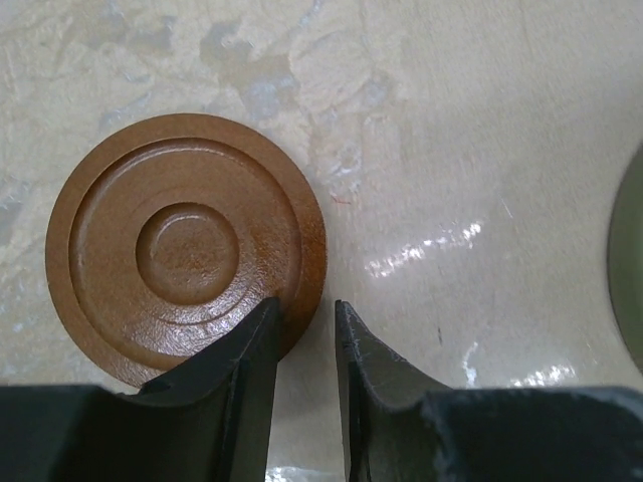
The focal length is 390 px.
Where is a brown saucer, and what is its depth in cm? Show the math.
Location: (186, 221)
Opposite edges: (47, 272), (320, 215)
Size in pixels = sqrt((320 - 47)**2 + (272 - 215)**2) = 279 px
True size ~ 10.7 cm
Distance from the camera = focal length * true size / size in pixels = 390 * 10.7 / 279 = 15.0 cm
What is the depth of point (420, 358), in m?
0.161
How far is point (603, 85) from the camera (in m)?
0.162
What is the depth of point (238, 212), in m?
0.151
